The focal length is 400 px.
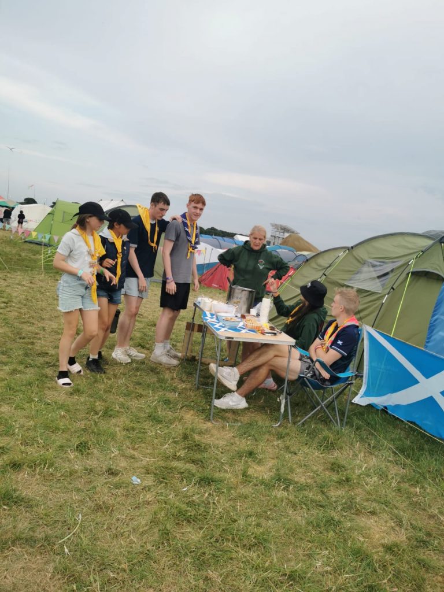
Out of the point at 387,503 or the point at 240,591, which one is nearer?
the point at 240,591

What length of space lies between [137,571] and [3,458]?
117 centimetres

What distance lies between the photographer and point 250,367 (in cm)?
381

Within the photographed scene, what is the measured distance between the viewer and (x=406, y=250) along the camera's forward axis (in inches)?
212

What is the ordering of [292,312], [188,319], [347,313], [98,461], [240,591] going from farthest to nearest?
[188,319], [292,312], [347,313], [98,461], [240,591]

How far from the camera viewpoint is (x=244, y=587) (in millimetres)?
1904

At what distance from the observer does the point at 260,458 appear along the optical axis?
3033 millimetres

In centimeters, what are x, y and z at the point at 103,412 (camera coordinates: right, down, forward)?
(-97, 95, 330)

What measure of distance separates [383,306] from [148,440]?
3.51 metres

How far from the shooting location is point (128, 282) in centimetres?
434

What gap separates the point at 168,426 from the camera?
3.29 m

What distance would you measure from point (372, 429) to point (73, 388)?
9.25ft

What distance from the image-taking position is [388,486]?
2.96 metres

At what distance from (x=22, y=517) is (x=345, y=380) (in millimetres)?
2596

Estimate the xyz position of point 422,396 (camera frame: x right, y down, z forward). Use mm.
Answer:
(1768, 885, 3559)

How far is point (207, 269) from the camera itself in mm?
13547

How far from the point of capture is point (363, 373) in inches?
148

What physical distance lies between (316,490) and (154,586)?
1.32 m

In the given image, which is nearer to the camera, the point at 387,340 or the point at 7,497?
the point at 7,497

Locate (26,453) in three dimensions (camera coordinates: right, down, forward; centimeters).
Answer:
(-126, 101, 259)

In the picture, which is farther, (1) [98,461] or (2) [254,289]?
(2) [254,289]

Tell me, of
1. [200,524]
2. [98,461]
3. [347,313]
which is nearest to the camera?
[200,524]

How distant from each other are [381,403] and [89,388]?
2.72 meters
